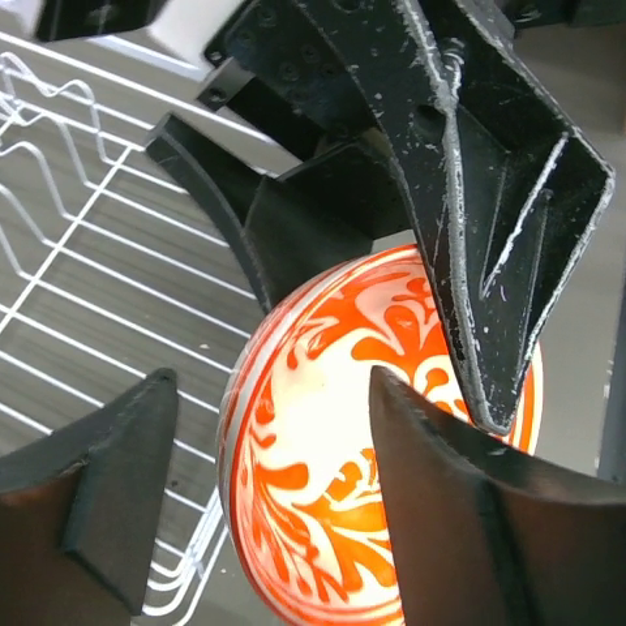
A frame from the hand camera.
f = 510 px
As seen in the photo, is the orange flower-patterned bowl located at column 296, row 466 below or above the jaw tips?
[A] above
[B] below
B
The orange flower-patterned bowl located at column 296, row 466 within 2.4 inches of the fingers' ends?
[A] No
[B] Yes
B
